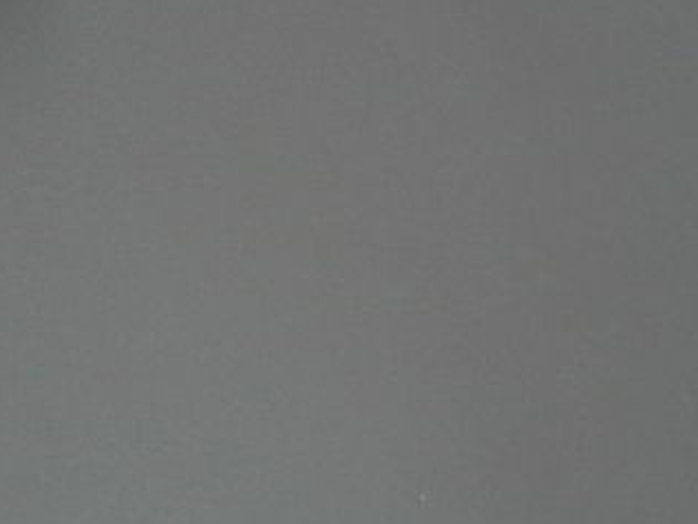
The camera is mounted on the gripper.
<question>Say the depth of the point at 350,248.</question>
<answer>Maybe 36.9cm.</answer>
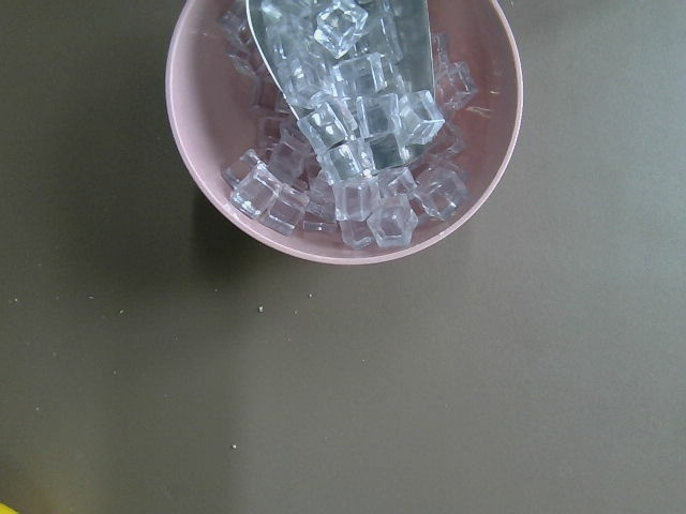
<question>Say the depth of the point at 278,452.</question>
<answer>Maybe 35.7cm.</answer>
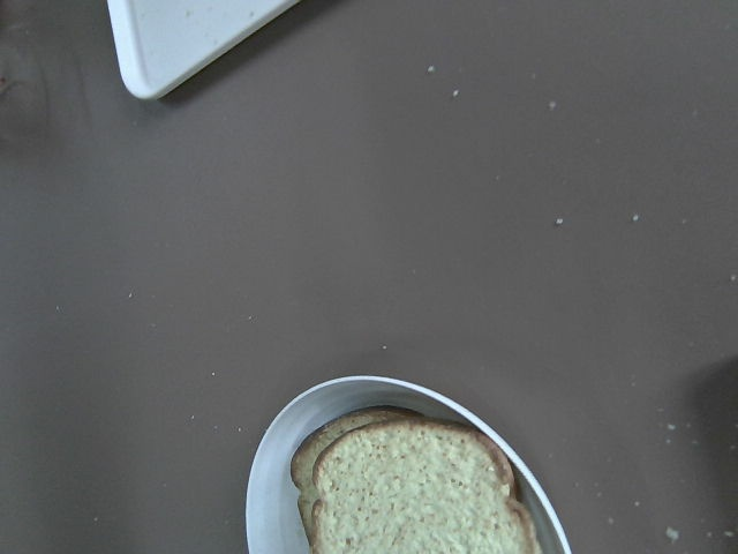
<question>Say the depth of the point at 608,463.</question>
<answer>Maybe 25.1cm.</answer>
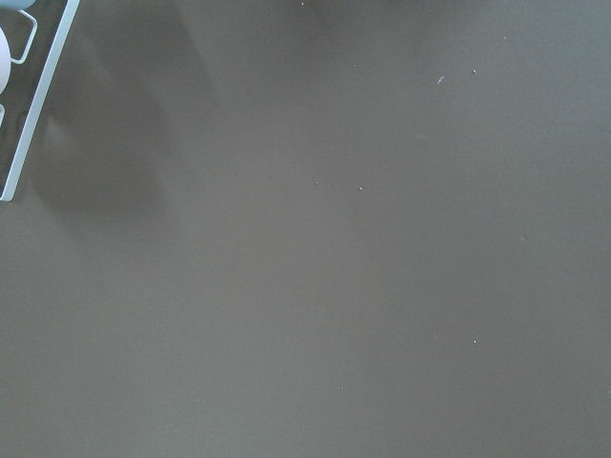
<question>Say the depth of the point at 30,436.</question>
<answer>Maybe 42.3cm.</answer>
